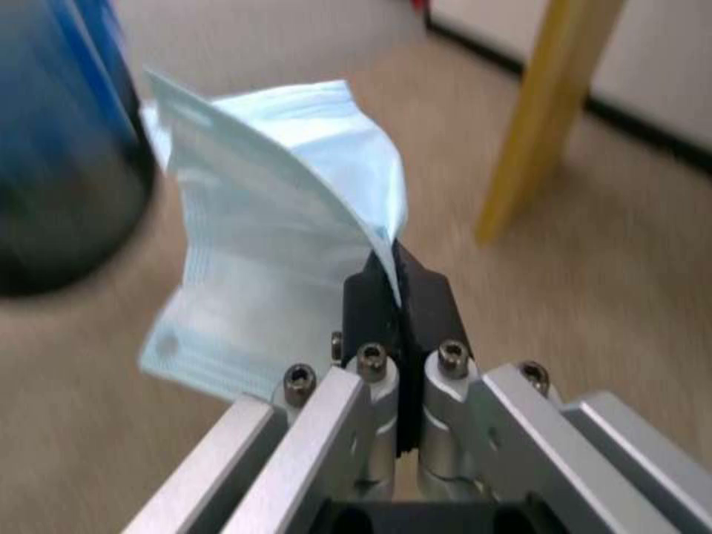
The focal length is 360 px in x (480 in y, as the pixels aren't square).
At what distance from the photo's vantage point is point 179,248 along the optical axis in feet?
1.811

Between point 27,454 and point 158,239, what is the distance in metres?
0.263

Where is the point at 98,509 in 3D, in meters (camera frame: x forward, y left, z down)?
(0.343, 0.249, 0.174)

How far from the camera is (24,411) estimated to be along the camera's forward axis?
386mm

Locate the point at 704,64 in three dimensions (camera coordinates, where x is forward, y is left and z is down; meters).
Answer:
(0.821, -0.806, -0.353)

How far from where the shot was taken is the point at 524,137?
557mm

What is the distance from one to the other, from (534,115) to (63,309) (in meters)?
0.683

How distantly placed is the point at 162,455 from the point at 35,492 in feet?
0.368

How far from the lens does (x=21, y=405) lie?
38.9cm

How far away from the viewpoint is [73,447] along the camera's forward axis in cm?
37.1

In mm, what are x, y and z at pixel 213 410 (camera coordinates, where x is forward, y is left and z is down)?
(410, 163, 122)

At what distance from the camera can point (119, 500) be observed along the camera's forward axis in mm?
349

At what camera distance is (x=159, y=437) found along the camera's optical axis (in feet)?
1.265

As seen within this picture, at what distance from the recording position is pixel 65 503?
13.49 inches

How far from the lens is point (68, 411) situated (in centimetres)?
39.0
